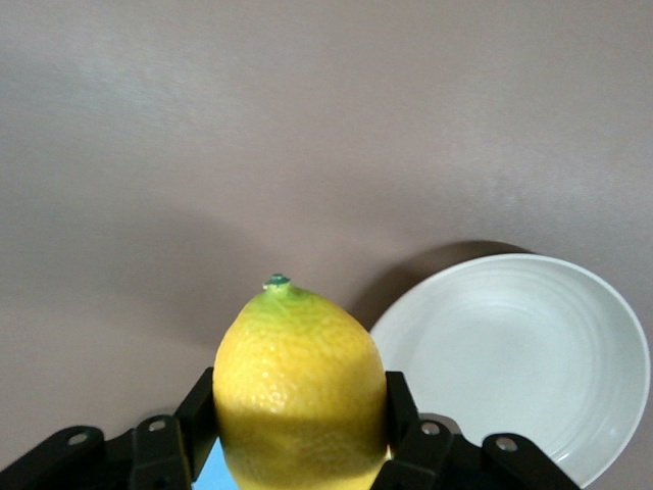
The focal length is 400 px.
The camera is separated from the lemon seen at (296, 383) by 13.0 cm.
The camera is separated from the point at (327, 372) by 13.2 cm.
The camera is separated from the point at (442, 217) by 25.1 cm.
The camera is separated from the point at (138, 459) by 9.7 cm.
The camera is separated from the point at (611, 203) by 25.3 cm.
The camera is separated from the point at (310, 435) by 12.6 cm.
